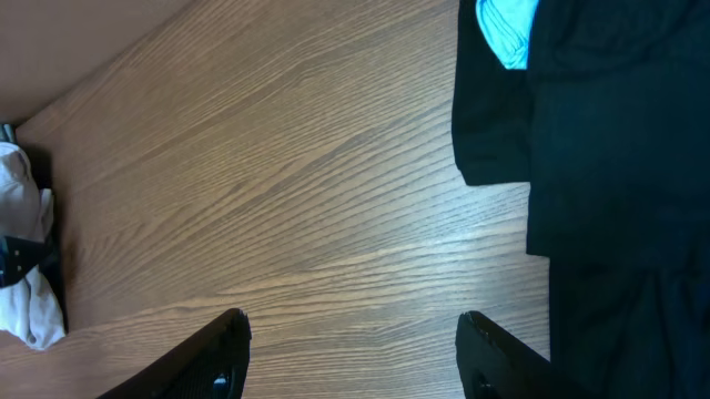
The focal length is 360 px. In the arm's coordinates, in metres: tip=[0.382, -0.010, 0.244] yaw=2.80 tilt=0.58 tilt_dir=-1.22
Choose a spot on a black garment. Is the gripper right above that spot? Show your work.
Black garment: pixel (588, 125)
Going straight down, the gripper lands at: (460, 239)
Error right in the picture ≈ 0.095 m
Error up in the picture ≈ 0.092 m
Picture right, in the arm's axes = (cos(yaw), sin(yaw)) = (cos(2.80), sin(2.80)) = (-0.942, 0.335)
Picture up, in the arm's axes = (-sin(yaw), cos(yaw)) = (-0.335, -0.942)
Move = error right × picture right + error up × picture up = 0.095 × (-0.942, 0.335) + 0.092 × (-0.335, -0.942) = (-0.120, -0.055) m
Goal = tip + move = (0.382, -0.010) + (-0.120, -0.055) = (0.262, -0.065) m
Length of the move = √((-0.120)² + (-0.055)²) = 0.132 m
Lined up (within 0.02 m)? 0.132 ≥ 0.02, so no
